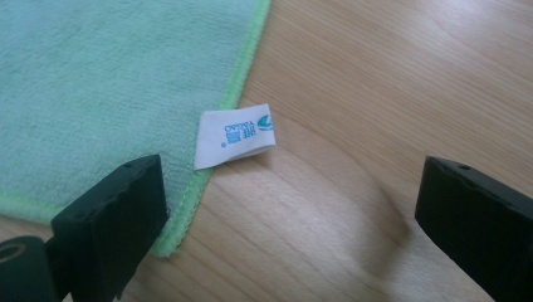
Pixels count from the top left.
Measure the small white care label for me, longest side. (in cm)
Answer: 3.0 centimetres
Length of the straight line joining the small white care label @ <235, 131> and the towel @ <117, 66>? (in cm)
Answer: 6.6 centimetres
